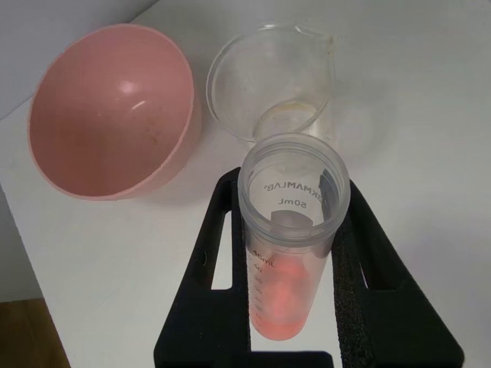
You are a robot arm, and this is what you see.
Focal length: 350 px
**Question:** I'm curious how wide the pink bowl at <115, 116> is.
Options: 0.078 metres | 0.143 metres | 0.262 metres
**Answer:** 0.143 metres

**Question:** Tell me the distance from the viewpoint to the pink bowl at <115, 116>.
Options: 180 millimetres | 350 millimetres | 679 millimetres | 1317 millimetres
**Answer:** 350 millimetres

